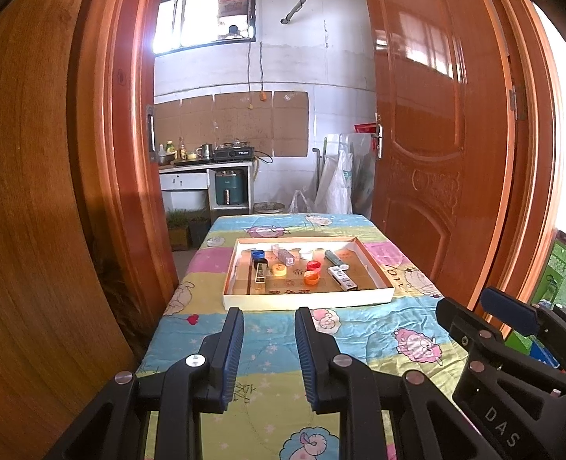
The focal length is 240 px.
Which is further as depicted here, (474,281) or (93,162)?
(474,281)

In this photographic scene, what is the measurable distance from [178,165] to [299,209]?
100.5cm

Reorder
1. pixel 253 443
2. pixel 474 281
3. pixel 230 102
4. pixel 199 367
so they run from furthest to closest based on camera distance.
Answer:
pixel 230 102 > pixel 474 281 > pixel 253 443 > pixel 199 367

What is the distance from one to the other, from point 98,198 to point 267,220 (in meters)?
0.59

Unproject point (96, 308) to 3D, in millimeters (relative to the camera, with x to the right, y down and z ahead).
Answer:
(-219, 88, 210)

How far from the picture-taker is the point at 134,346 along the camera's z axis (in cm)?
28.1

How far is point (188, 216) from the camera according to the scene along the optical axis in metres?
2.09

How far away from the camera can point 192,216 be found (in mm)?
2108

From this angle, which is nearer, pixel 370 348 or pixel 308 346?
pixel 308 346

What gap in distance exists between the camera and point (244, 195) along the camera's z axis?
6.496 ft

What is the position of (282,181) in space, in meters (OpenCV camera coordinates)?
(-0.002, -0.472, 2.306)

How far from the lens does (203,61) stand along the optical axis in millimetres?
1866

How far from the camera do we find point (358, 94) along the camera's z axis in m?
2.08

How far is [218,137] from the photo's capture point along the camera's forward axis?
2.15 m

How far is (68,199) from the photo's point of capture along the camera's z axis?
17.2 cm

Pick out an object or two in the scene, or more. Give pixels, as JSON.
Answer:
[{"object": "shallow cardboard tray", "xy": [308, 301]}]

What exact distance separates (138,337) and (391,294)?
0.43 meters

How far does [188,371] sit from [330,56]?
263.5 centimetres
